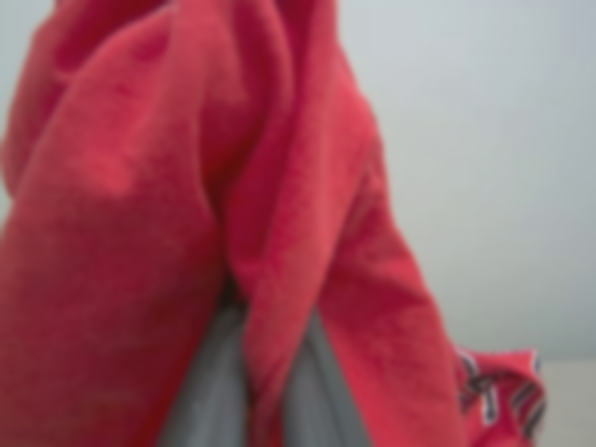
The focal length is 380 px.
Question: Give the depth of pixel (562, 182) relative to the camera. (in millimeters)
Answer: 852 mm

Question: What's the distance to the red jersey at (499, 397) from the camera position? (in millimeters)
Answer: 245 mm

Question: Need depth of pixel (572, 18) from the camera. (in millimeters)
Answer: 759 mm

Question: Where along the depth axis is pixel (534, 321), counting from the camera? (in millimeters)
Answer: 935 mm

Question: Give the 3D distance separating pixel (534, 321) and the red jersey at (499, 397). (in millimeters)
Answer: 827 mm

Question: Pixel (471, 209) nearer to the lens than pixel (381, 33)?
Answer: no

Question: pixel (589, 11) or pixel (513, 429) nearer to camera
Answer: pixel (513, 429)

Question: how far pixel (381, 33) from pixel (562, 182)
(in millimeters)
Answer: 526 mm

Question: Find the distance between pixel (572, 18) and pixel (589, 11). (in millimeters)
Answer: 42 mm

